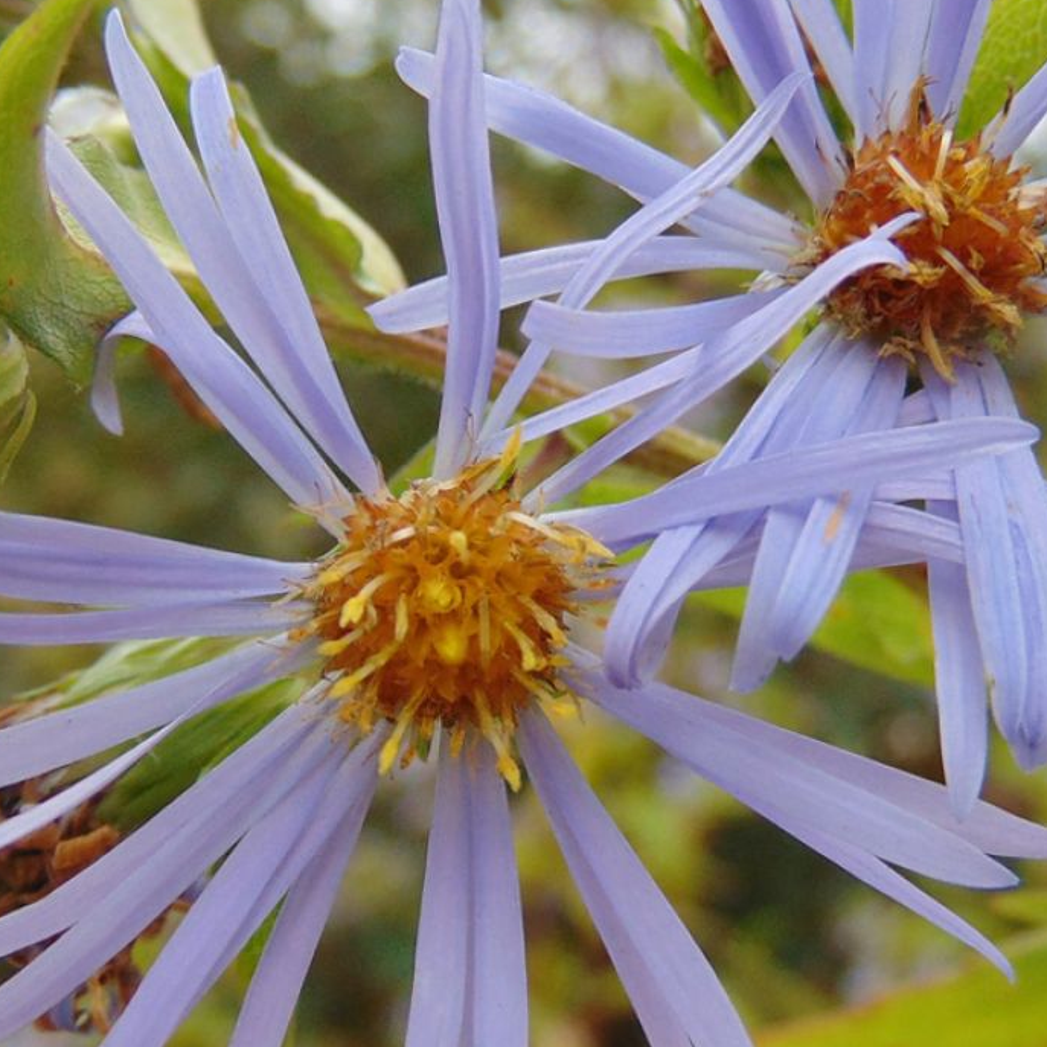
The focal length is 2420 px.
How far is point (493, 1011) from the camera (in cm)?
7.2
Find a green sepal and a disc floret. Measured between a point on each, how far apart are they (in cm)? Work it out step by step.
Green sepal: pixel (23, 197), depth ~ 6.9 cm
Disc floret: pixel (447, 610), depth ~ 7.5 cm
Difference in the image plane ~ 1.7 cm
Depth difference = 7.5 - 6.9 = 0.6 cm
Straight-line distance = sqrt(difference in the image plane**2 + depth difference**2) = sqrt(1.7**2 + 0.6**2) = 1.8 cm
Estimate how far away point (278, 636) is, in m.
0.074
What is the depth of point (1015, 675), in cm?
6.4
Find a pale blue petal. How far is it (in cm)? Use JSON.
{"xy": [464, 212], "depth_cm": 6.8}
